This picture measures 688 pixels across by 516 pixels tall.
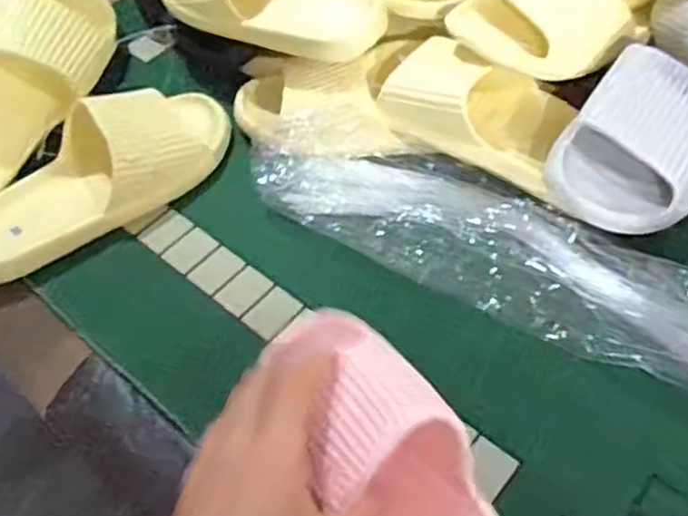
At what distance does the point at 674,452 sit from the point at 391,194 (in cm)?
26.7

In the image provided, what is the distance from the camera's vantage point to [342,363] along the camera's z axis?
0.418m

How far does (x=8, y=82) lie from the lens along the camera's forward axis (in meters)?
0.593

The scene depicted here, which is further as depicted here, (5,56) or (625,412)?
(5,56)

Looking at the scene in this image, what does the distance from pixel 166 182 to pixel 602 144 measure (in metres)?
0.351

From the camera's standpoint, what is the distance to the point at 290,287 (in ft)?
1.800

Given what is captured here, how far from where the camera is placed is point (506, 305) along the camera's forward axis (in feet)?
1.707

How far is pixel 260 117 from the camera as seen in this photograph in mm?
615

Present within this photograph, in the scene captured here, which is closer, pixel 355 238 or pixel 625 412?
pixel 625 412

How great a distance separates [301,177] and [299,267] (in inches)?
3.10

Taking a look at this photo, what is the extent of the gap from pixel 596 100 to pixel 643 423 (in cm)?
24.0

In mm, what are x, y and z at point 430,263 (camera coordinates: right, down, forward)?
(66, 2, 541)

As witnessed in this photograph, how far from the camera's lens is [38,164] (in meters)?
0.603

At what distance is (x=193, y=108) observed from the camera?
643mm

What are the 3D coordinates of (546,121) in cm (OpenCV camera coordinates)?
(17.1, -11.7, 59.5)

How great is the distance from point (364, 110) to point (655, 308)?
271 mm

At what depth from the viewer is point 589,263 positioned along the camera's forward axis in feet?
1.684

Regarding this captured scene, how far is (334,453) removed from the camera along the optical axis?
37.5 cm

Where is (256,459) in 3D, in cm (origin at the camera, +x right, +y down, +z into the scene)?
(-4.3, 9.7, 35.4)

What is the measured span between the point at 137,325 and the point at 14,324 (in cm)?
12.5
